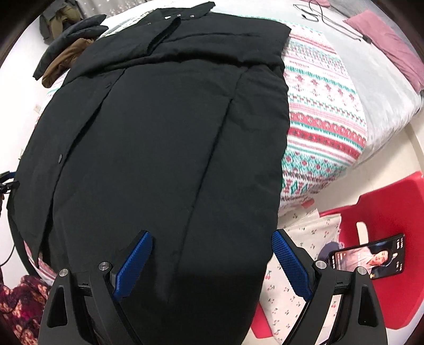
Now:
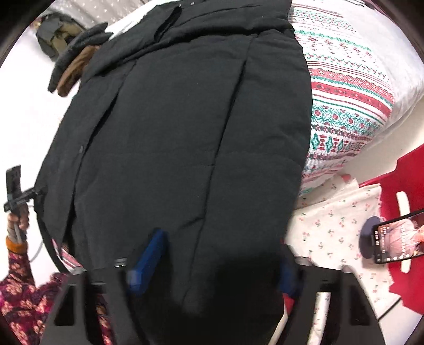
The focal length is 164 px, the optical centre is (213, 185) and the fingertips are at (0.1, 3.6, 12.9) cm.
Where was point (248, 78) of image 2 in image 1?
[232, 121]
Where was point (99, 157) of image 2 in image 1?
[79, 172]
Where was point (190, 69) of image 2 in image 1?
[178, 96]
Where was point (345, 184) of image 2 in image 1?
[306, 214]
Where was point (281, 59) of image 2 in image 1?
[265, 102]
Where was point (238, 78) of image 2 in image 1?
[223, 120]
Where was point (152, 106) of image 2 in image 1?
[137, 130]
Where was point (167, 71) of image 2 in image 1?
[155, 93]
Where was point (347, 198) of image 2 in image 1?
[307, 226]
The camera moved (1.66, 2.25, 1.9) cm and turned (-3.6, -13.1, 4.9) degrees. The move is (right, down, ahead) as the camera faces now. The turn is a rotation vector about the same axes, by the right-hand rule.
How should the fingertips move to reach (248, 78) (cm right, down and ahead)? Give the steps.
Match in image 1: (232, 121)
Lens distortion: too large to triangulate
Depth by eye ~ 13.9 cm
Right of the camera ~ 3.5 cm
Down from the camera ~ -10.9 cm
From the fingertips = (right, down, depth) - fingertips = (3.5, -10.9, 13.9) - (0.1, 3.6, 12.9) = (3.4, -14.5, 1.0) cm
Would closing now pinch that exact spot? no
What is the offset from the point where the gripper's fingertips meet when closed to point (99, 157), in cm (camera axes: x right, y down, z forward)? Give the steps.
Match in image 1: (79, 172)
Lens distortion: too large to triangulate
Depth by eye ~ 18.4 cm
Right of the camera ~ -15.7 cm
Down from the camera ~ -3.9 cm
From the fingertips = (right, down, depth) - fingertips = (-15.7, -3.9, 18.4) - (0.1, 3.6, 12.9) = (-15.8, -7.5, 5.5) cm
Would closing now pinch that exact spot? no
